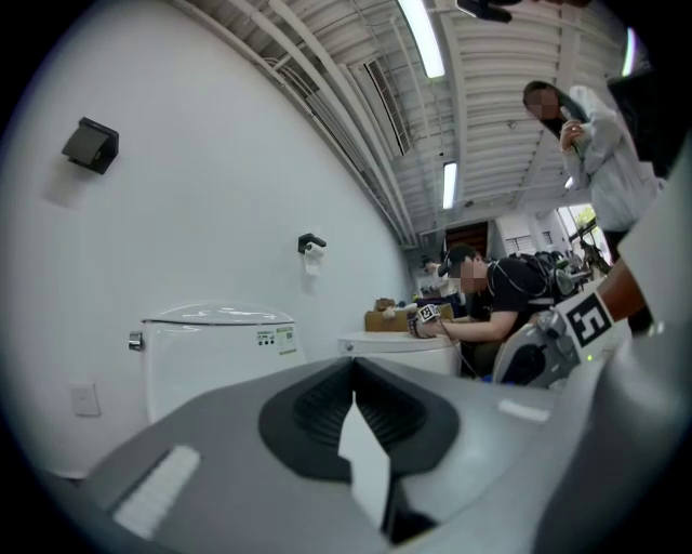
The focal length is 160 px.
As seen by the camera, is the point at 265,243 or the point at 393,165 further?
the point at 393,165

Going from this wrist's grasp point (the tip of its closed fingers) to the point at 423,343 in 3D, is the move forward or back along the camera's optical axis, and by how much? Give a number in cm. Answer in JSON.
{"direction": "forward", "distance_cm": 56.2}

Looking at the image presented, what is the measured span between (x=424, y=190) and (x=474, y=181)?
122.2cm

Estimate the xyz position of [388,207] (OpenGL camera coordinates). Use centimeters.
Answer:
(88.9, 152.8, -339.4)

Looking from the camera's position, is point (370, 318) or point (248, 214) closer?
point (248, 214)

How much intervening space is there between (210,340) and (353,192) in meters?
2.29

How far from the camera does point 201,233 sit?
49.7cm

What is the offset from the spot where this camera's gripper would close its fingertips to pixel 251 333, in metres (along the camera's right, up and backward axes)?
(-0.240, -0.085, -0.234)

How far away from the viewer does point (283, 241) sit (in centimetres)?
89.3

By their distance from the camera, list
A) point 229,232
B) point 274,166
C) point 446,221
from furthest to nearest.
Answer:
point 446,221
point 274,166
point 229,232

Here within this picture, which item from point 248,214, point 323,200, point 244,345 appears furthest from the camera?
point 323,200

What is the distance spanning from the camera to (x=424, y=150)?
7.399 ft

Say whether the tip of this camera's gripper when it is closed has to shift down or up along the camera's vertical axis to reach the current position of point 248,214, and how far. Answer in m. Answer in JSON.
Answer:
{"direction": "up", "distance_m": 0.355}

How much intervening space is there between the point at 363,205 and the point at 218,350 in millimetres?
2575

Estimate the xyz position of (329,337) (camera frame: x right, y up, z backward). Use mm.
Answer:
(-138, -438, -1123)

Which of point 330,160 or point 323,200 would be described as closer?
point 323,200

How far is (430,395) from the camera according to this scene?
2.27 inches

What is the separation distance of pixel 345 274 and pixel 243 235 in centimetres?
96.3

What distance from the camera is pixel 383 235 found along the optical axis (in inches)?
123.23

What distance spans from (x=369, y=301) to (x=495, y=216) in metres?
4.71

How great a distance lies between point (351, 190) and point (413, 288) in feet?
12.89

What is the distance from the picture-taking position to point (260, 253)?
73.8 centimetres

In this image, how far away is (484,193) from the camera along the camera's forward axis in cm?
315.6

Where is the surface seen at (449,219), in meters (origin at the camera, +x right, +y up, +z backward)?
(3.050, 1.730, -4.338)

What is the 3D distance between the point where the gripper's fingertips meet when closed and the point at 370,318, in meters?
1.64

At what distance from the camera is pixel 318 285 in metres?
1.12

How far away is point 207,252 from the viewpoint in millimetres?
513
